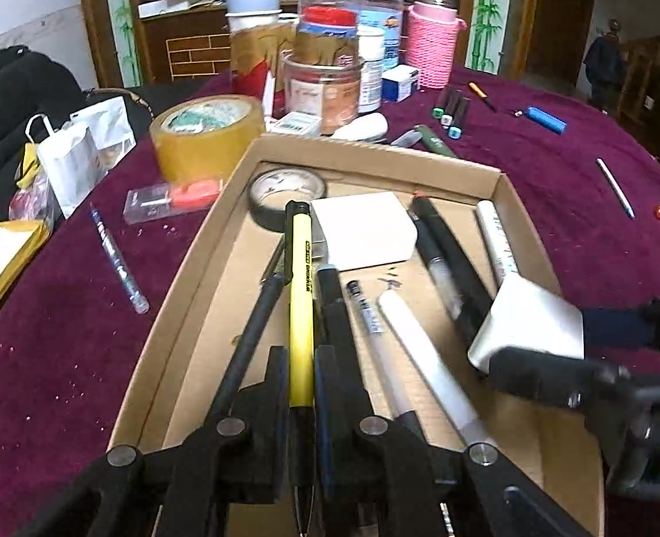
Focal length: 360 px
- the yellow pen at pixel (300, 279)-to-surface at (390, 114) depth gap: 0.277 m.
- distance the surface at (93, 387) to the yellow pen at pixel (300, 279): 0.136 m.
- Euclidean the surface at (504, 304)–the surface at (390, 114): 0.357 m.
- camera depth of the surface at (501, 180): 0.260 m.
- distance the surface at (262, 516) to the surface at (573, 242): 0.318 m.
- Euclidean distance the surface at (173, 53) to the surface at (501, 180): 1.349 m.
- estimated depth of the surface at (262, 516): 0.126 m.
- the surface at (93, 387) observed depth: 0.159 m.
